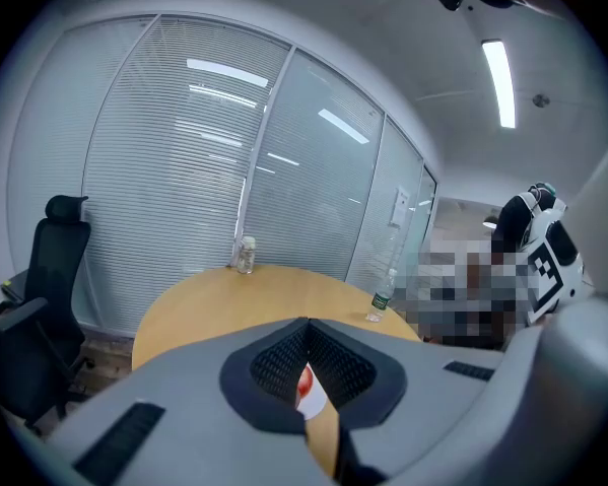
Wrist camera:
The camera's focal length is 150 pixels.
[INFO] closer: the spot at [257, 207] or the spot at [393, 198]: the spot at [257, 207]
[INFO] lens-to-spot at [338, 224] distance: 126 cm
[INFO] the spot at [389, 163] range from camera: 143 cm
